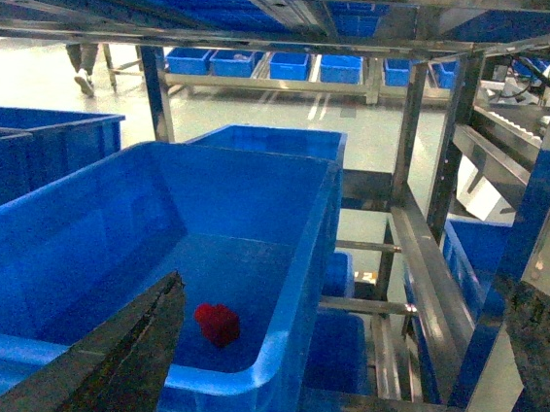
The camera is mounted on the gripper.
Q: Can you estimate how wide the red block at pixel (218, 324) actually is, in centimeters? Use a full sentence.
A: The breadth of the red block at pixel (218, 324) is about 4.2 cm.
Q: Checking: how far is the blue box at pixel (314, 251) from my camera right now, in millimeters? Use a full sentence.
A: The blue box at pixel (314, 251) appears at a camera distance of 379 mm.
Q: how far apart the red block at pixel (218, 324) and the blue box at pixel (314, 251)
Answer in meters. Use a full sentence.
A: The segment joining the red block at pixel (218, 324) and the blue box at pixel (314, 251) has a length of 0.160 m.
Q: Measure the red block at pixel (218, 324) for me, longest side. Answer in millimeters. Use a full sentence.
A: The length of the red block at pixel (218, 324) is about 59 mm.
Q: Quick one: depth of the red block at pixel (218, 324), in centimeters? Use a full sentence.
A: The red block at pixel (218, 324) lies at roughly 44.9 cm from the camera.
